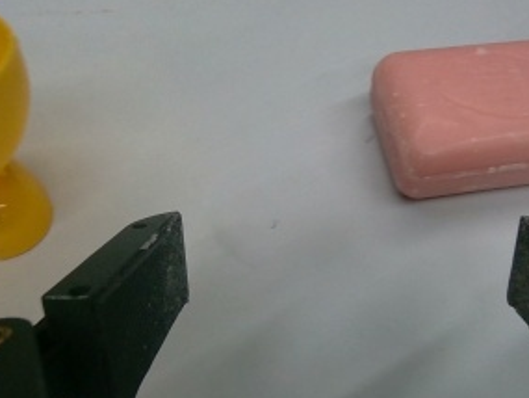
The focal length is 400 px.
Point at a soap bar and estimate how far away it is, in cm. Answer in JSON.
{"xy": [494, 114], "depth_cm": 13.2}
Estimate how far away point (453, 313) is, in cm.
12.6
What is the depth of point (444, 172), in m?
0.131
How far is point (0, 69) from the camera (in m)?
0.098
